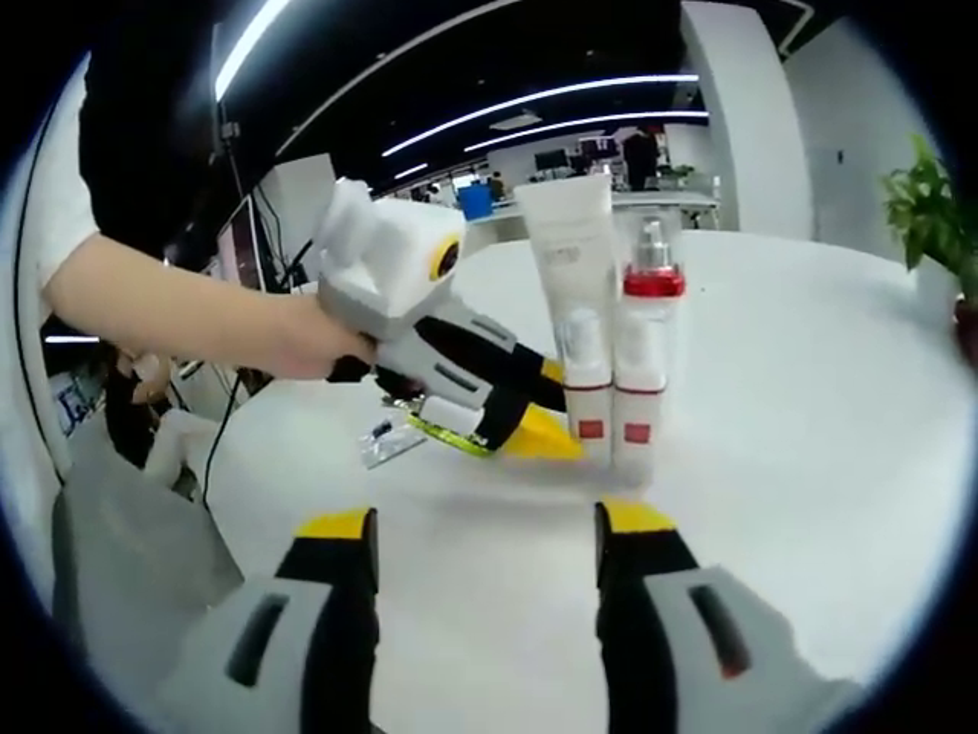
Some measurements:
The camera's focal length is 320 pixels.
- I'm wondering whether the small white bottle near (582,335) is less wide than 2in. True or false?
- true
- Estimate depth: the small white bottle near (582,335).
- 0.155m
